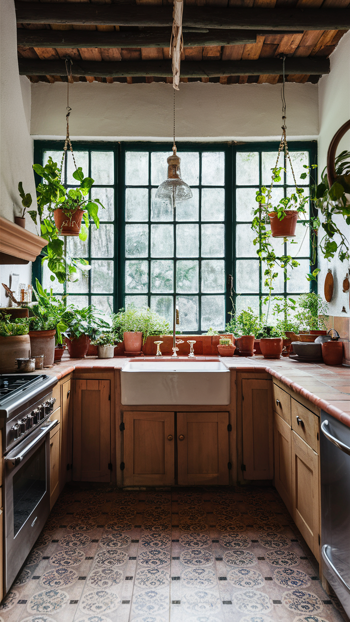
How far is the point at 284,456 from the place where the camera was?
2.45 meters

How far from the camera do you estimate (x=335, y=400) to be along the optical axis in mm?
1725

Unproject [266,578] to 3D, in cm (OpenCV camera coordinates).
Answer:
(42, 123, 188)

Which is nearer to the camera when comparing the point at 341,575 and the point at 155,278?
the point at 341,575

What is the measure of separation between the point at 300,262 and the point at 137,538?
258 cm

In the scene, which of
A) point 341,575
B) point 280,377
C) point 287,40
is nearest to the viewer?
point 341,575

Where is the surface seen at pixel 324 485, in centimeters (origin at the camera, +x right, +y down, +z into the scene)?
(64, 74, 174)

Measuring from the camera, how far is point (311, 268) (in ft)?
12.0

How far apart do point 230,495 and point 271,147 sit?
292cm

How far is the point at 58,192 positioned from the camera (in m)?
3.26

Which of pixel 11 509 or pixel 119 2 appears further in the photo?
pixel 119 2

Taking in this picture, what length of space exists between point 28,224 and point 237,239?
5.85ft

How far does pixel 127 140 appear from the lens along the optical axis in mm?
3652

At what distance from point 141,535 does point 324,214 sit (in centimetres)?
202

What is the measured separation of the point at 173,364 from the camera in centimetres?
321

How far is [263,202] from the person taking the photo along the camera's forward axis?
342 centimetres

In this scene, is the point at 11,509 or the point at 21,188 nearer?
the point at 11,509

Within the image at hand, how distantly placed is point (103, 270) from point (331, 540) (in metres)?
2.73

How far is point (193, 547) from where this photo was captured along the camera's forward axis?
2.12 meters

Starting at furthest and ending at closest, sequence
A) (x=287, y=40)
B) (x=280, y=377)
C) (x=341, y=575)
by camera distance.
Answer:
1. (x=287, y=40)
2. (x=280, y=377)
3. (x=341, y=575)

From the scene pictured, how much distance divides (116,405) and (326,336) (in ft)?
5.24

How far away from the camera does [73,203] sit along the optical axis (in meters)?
3.24

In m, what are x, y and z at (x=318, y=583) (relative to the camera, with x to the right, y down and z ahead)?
(0.64, 1.23, 1.84)
